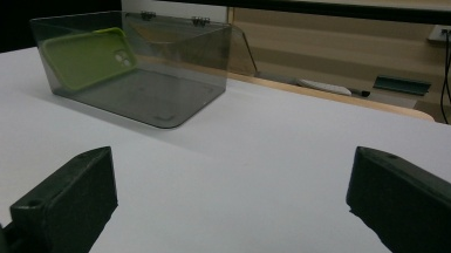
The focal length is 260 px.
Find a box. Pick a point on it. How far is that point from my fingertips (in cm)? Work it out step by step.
Where the fingertips would meet: pixel (228, 155), depth ≈ 11.2 cm
Box: pixel (154, 100), depth ≈ 27.8 cm
Forward = object depth - fingertip depth = 27.8 - 11.2 = 16.6 cm
Right of the fingertips ≈ -6.8 cm
Down from the fingertips ≈ -5.0 cm
Distance = sqrt(forward^2 + right^2 + down^2) = sqrt(16.6^2 + (-6.8)^2 + (-5.0)^2) = 18.6 cm
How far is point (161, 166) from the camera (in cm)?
24.0
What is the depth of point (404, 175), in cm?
7.2
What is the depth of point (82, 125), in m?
0.299
